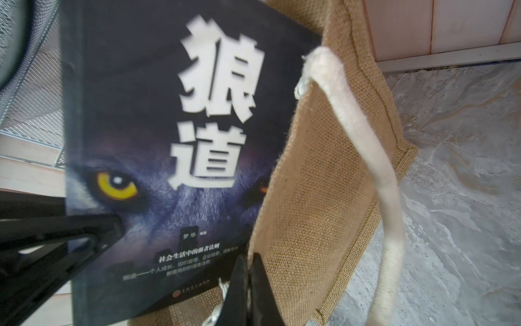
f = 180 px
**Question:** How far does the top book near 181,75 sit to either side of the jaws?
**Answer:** 1.3 inches to the left.

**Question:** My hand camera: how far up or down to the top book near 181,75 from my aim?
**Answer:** 3.3 inches up.

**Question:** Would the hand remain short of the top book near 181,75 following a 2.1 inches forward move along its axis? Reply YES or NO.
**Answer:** NO.

